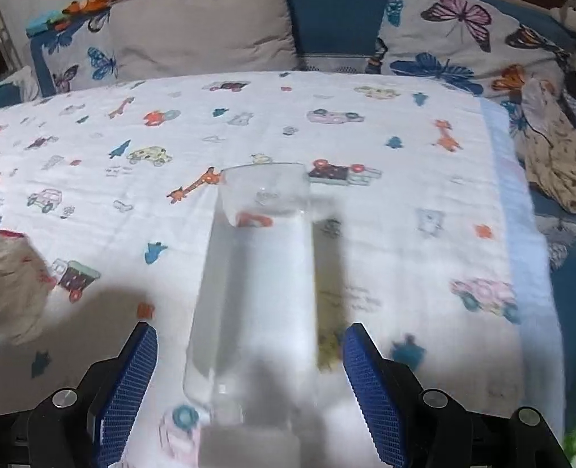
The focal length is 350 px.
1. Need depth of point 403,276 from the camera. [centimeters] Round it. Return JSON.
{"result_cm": 20}
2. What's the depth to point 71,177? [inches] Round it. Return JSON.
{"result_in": 11}
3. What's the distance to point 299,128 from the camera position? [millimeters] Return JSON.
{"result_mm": 309}
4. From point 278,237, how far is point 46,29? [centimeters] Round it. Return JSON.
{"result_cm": 164}
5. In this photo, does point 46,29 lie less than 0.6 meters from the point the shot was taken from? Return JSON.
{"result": false}
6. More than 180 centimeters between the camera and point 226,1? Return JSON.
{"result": false}
